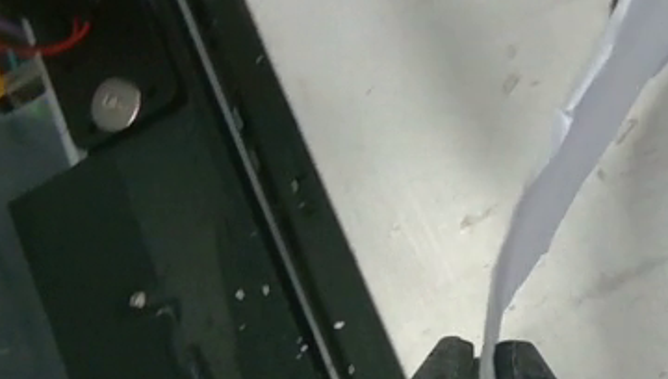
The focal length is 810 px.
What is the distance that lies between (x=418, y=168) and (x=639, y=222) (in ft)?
0.37

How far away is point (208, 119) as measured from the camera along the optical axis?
1.503 ft

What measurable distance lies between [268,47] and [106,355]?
0.18m

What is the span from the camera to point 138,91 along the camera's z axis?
469 millimetres

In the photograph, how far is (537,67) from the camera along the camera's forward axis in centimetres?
38.9

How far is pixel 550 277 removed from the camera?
14.50 inches

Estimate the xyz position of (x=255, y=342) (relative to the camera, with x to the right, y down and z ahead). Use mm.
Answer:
(-39, 79, 424)

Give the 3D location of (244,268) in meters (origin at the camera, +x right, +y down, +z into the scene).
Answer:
(-0.045, 0.041, 0.434)

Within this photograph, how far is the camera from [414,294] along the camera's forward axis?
0.39 meters

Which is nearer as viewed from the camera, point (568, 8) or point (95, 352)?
point (568, 8)

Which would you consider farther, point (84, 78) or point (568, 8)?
point (84, 78)

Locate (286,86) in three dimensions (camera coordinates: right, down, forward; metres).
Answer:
(-0.022, -0.053, 0.442)

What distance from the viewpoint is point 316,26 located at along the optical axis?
44.2 cm

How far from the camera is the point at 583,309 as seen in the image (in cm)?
35.9

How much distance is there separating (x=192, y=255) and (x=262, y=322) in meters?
0.05

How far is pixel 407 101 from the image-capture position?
0.41m

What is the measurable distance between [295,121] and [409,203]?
79 millimetres

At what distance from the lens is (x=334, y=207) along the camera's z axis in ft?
1.38

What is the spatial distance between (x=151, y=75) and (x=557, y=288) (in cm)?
24.8

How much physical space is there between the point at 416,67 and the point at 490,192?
2.99 inches

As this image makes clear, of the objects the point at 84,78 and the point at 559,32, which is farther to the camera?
the point at 84,78
